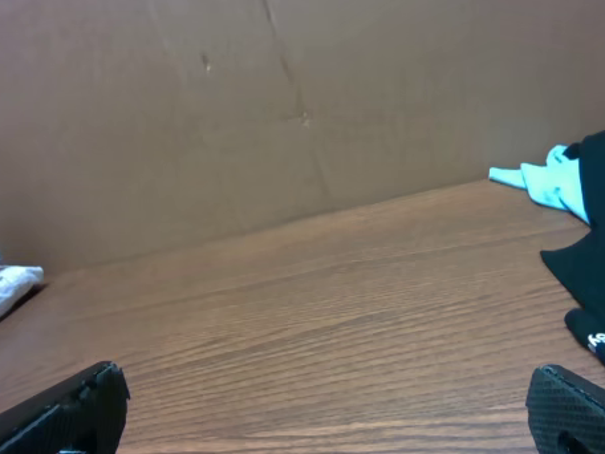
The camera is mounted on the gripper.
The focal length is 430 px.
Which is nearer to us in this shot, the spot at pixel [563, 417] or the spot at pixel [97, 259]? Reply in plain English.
Closer: the spot at pixel [563, 417]
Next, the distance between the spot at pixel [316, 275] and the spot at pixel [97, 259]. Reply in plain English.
About 44 cm, straight-line.
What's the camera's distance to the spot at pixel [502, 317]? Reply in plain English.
Estimated at 35 cm.
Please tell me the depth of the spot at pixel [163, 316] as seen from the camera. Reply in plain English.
I'd say 53 cm.
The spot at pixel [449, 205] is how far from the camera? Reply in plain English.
That's 55 cm.
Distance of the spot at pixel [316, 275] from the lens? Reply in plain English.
It's 50 cm away.
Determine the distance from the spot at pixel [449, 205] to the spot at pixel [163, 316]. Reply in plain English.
About 38 cm, straight-line.
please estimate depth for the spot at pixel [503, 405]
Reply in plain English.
28 cm, roughly.
